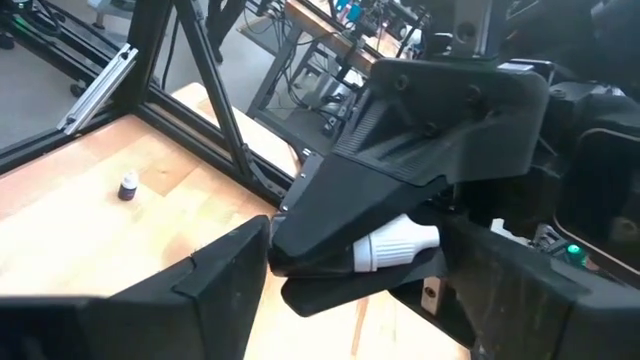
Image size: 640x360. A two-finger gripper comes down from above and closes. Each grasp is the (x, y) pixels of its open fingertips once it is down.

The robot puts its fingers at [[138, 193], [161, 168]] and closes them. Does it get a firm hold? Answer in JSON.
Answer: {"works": false, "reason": "finger_hits_object"}

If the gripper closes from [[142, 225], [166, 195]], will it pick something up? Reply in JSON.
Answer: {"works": false, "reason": "misses"}

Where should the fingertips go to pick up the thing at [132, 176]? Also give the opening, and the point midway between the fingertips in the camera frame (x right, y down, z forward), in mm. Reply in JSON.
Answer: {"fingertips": [[109, 188], [142, 195]], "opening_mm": 39, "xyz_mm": [-251, 16, 420]}

